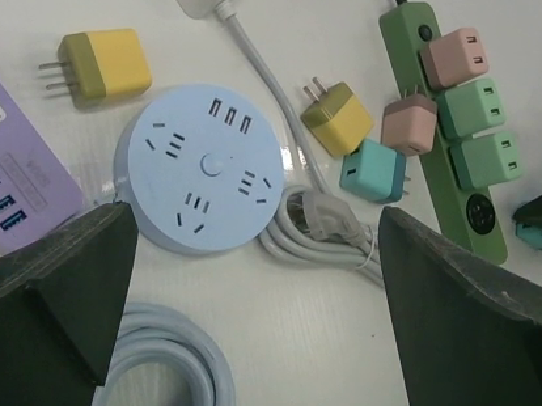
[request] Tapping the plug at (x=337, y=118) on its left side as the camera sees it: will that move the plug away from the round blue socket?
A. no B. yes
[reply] B. yes
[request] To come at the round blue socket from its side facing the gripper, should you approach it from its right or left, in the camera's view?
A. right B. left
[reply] A. right
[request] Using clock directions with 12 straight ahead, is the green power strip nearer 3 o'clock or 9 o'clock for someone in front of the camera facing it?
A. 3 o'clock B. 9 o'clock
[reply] B. 9 o'clock
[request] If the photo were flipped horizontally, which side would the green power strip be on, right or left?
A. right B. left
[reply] B. left
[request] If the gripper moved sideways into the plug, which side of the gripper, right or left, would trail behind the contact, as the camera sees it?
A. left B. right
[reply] A. left
